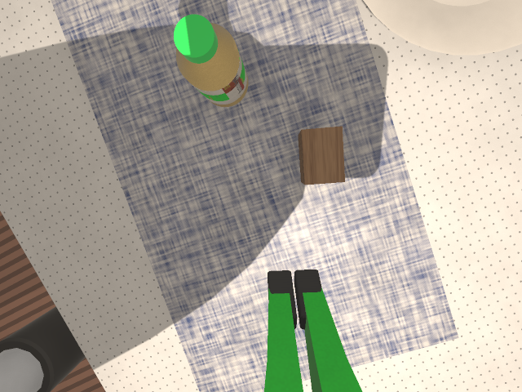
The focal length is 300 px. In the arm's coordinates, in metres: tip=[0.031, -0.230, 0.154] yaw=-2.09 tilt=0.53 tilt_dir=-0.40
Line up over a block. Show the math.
Block: at (321, 155)
Where the gripper would land: (283, 199)
Error right in the image ≈ 0.038 m
Error up in the image ≈ 0.047 m
Image right, in the arm's axes = (cos(yaw), sin(yaw)) = (cos(-2.09), sin(-2.09)) = (-0.496, -0.868)
Image up, in the arm's axes = (-sin(yaw), cos(yaw)) = (0.868, -0.496)
Move = error right × image right + error up × image up = 0.038 × (-0.496, -0.868) + 0.047 × (0.868, -0.496) = (0.022, -0.056) m
Goal = tip + move = (0.031, -0.230) + (0.022, -0.056) = (0.053, -0.286) m
Length of the move = √(0.022² + (-0.056)²) = 0.060 m
Already lined up (within 0.02 m)? 0.060 ≥ 0.02, so no
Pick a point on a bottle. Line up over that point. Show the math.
Bottle: at (210, 60)
Where the gripper would land: (283, 199)
Error right in the image ≈ -0.055 m
Error up in the image ≈ 0.122 m
Image right, in the arm's axes = (cos(yaw), sin(yaw)) = (cos(-2.09), sin(-2.09)) = (-0.496, -0.868)
Image up, in the arm's axes = (-sin(yaw), cos(yaw)) = (0.868, -0.496)
Move = error right × image right + error up × image up = -0.055 × (-0.496, -0.868) + 0.122 × (0.868, -0.496) = (0.133, -0.013) m
Goal = tip + move = (0.031, -0.230) + (0.133, -0.013) = (0.164, -0.243) m
Length of the move = √(0.133² + (-0.013)²) = 0.134 m
Already lined up (within 0.02 m)? 0.134 ≥ 0.02, so no
